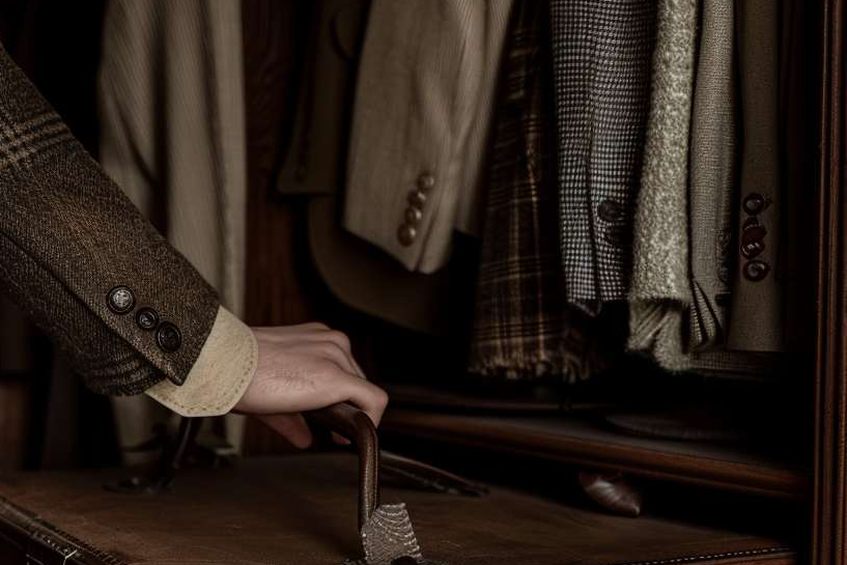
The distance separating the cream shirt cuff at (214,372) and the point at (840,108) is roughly 0.47 meters.
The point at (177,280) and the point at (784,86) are 0.46 meters apart.
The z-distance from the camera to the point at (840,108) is 1.19 meters.
